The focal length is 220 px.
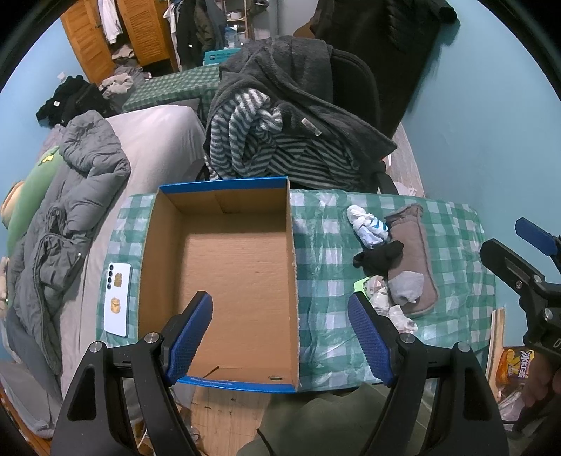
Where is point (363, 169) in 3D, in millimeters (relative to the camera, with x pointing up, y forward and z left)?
(195, 569, -244)

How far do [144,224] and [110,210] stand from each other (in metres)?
0.517

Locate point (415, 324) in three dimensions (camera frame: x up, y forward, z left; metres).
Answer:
(-0.155, 0.302, -0.240)

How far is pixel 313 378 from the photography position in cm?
31.1

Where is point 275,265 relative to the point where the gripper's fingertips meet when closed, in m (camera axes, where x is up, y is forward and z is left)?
(-0.016, 0.252, 0.007)

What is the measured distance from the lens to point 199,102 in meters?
1.246

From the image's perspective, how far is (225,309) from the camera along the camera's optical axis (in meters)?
0.356

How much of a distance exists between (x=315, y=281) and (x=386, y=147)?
40.9 cm

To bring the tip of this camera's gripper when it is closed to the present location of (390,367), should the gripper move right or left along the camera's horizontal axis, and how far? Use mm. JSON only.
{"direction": "right", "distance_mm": 42}

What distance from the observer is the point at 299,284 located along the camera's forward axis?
373mm

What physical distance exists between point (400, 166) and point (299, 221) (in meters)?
0.911

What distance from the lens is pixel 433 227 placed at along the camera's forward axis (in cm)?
40.9

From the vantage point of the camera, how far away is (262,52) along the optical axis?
14.69 inches

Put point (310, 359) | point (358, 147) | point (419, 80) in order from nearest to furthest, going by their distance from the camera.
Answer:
point (310, 359) < point (358, 147) < point (419, 80)

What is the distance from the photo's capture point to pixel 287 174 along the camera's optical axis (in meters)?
0.620

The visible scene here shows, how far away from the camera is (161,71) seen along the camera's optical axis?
1.503 metres

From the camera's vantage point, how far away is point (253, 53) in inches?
14.92

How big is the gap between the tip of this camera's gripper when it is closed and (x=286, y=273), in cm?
24.9

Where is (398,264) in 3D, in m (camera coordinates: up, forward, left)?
(-0.049, 0.340, -0.212)

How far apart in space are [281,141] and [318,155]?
0.387ft

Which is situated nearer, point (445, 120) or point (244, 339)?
point (244, 339)

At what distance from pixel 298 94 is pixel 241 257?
396 millimetres

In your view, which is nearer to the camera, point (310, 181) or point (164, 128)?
point (310, 181)

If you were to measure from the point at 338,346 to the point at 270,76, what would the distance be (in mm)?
587

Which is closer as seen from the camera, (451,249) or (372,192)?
(451,249)

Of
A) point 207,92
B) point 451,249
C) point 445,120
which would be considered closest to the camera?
point 451,249

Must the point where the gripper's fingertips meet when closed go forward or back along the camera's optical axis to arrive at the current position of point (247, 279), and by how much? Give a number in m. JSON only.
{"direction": "forward", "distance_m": 0.245}
